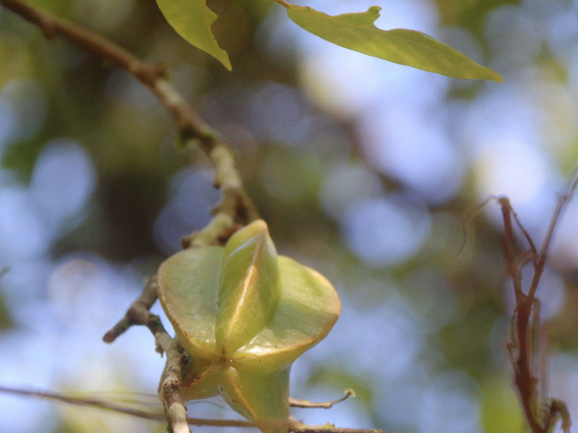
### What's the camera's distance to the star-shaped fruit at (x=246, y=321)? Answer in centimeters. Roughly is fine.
Roughly 25 centimeters.

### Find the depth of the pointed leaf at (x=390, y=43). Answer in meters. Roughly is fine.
Maybe 0.26 meters.

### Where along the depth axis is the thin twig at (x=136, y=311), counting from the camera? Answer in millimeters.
About 258 millimeters.

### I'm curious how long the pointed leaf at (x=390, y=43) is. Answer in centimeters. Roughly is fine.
7 centimeters, roughly.

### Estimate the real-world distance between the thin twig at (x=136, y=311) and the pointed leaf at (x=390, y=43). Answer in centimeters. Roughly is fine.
Around 12 centimeters, point to point.

